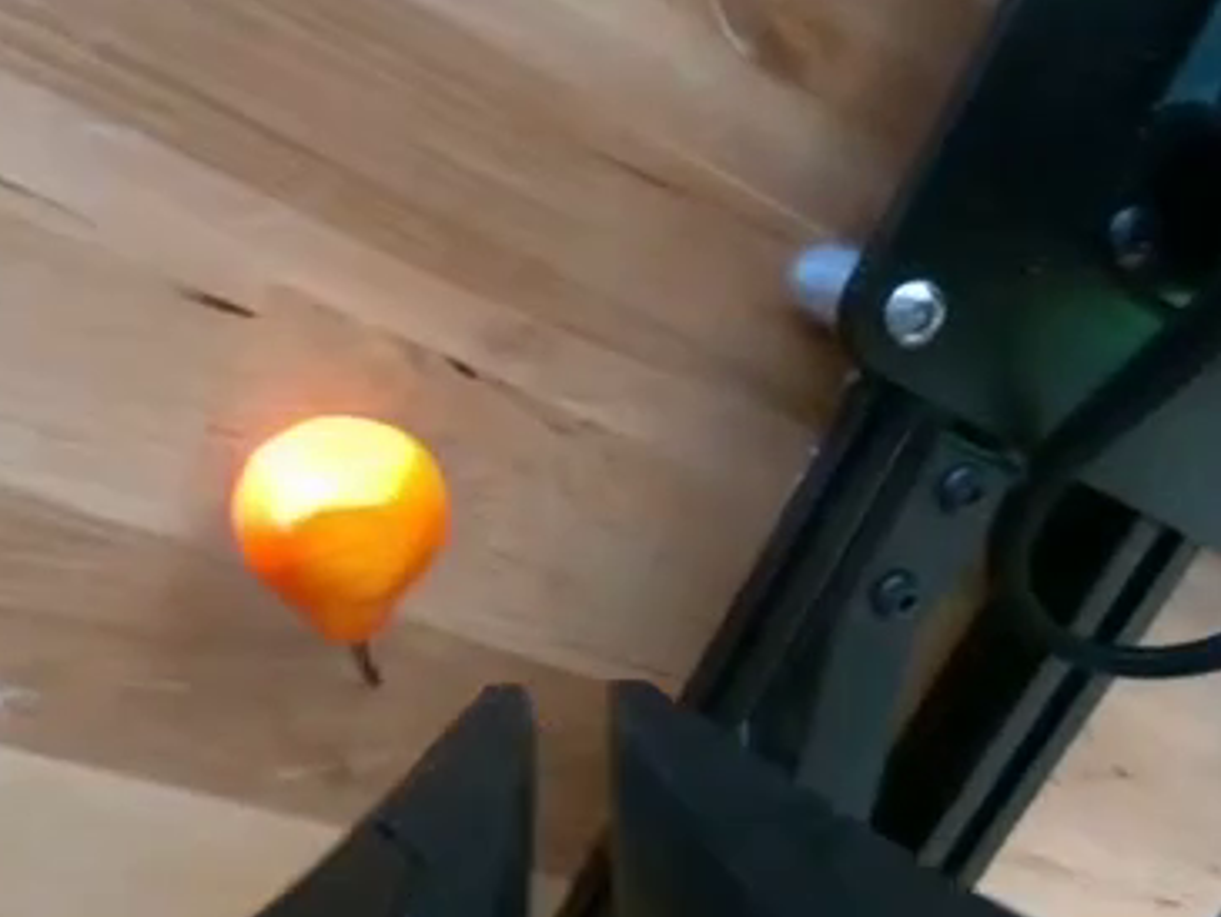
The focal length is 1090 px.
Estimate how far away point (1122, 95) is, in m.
0.155
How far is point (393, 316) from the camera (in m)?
0.167
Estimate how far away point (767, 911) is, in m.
0.064
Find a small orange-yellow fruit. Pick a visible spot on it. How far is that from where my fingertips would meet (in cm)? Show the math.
Where the fingertips would meet: pixel (585, 715), depth ≈ 10.9 cm
Small orange-yellow fruit: pixel (342, 503), depth ≈ 15.1 cm
Ahead = object depth − fingertip depth = 15.1 − 10.9 = 4.2 cm
Right of the fingertips ≈ -3.0 cm
Down from the fingertips ≈ -2.2 cm
Distance = √(ahead² + right² + down²) = √(4.2² + (-3.0)² + (-2.2)²) = 5.6 cm
